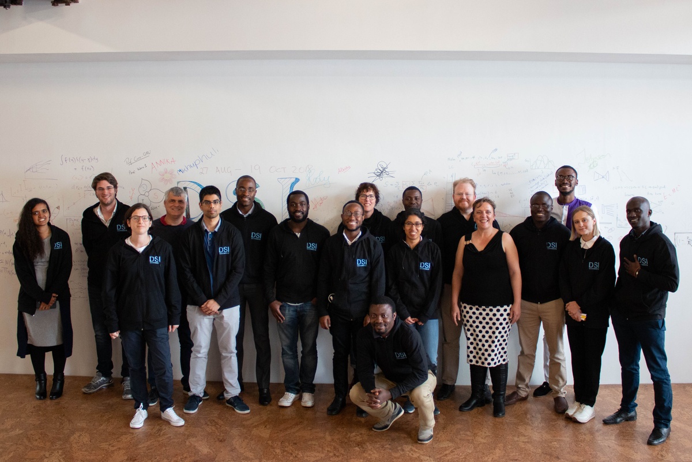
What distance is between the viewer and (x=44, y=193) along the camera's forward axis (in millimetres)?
4137

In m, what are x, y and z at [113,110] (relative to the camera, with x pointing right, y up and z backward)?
(-2.22, 1.15, -4.09)

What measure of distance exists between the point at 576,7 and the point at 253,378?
445 centimetres

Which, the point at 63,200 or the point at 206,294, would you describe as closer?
the point at 206,294

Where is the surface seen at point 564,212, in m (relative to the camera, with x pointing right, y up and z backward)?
(1.87, 0.16, -3.68)

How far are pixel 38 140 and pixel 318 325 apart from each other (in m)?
3.23

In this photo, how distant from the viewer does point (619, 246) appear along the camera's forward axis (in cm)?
395

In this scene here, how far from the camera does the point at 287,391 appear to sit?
3656 mm

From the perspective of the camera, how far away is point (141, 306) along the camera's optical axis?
311 centimetres

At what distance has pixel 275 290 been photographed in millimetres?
3719

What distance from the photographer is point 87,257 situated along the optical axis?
4.14m

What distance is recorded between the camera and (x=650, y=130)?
399 centimetres

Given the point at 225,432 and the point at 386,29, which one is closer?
the point at 225,432

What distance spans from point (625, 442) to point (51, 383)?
15.9ft

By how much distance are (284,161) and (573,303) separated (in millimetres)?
2713

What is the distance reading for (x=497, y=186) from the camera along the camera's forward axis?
4.01m

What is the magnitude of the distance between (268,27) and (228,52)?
1.39ft

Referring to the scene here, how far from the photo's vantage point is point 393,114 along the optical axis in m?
4.02

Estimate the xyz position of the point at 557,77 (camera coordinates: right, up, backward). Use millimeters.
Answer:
(1970, 1423, -3992)

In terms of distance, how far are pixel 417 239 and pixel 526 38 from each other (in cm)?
203

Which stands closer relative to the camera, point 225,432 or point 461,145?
point 225,432
